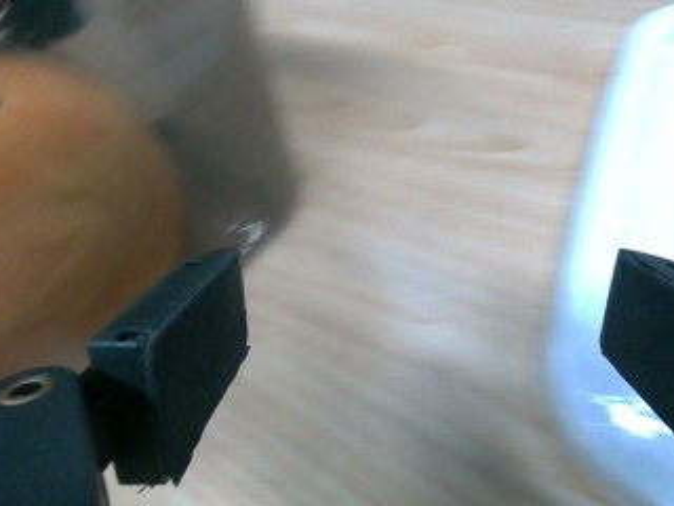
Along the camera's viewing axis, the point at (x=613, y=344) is 3.5 inches out.
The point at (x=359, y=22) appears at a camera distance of 11.0 inches.
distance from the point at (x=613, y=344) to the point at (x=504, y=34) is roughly 8.3 inches
